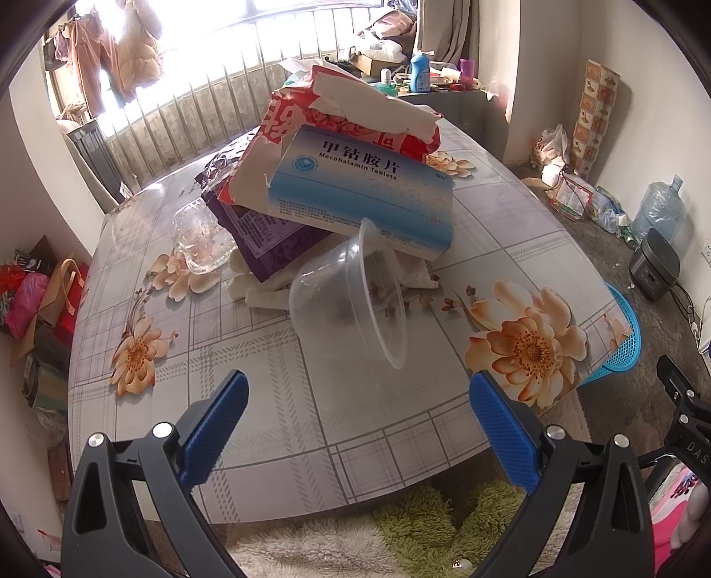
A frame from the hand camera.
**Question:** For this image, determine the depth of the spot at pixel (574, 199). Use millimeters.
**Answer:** Around 920 mm.

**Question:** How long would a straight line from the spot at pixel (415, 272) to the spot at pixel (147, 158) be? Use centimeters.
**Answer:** Roughly 254.6 cm in a straight line.

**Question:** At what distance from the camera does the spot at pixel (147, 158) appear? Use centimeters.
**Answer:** It's roughly 156.7 cm from the lens.

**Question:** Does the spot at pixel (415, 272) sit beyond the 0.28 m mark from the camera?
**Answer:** nope

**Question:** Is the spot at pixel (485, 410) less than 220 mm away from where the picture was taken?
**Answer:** yep

